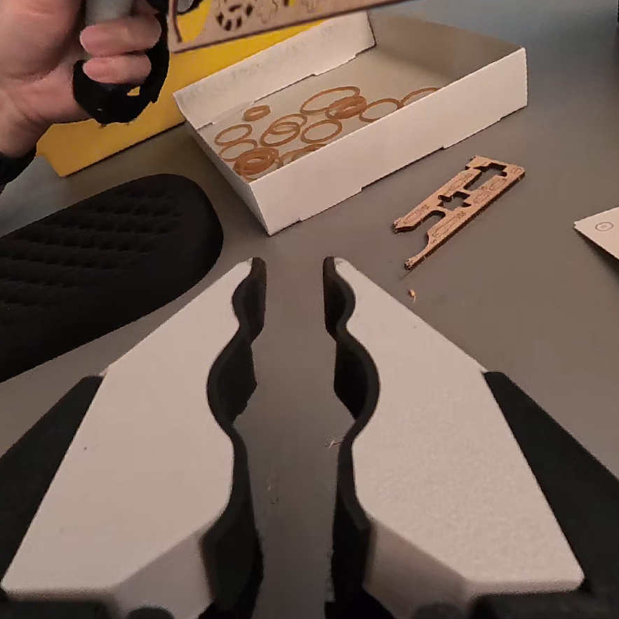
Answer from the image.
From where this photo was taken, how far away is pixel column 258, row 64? 0.432 metres.
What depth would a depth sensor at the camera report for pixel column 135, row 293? 0.281 metres.
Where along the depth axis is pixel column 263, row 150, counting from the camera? 0.380 metres.
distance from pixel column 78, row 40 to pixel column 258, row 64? 0.154 metres.
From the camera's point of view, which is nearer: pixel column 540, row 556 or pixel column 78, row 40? Pixel column 540, row 556.
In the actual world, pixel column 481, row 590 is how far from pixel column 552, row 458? 0.024 metres.
